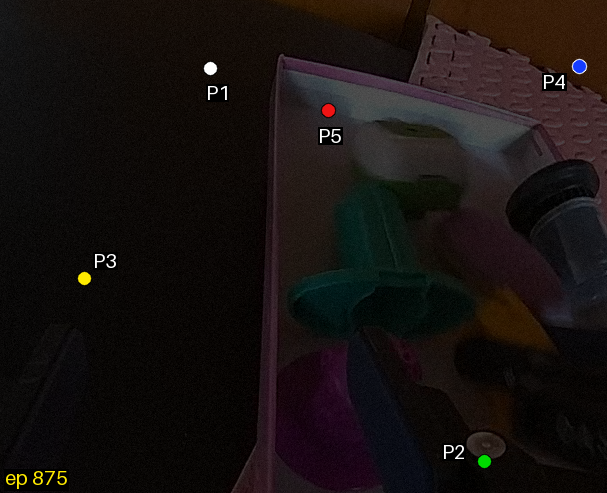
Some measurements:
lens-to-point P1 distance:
40.2 cm
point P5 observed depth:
33.0 cm
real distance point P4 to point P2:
55.5 cm
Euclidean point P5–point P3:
17.8 cm
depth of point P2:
7.9 cm
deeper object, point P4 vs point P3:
point P4
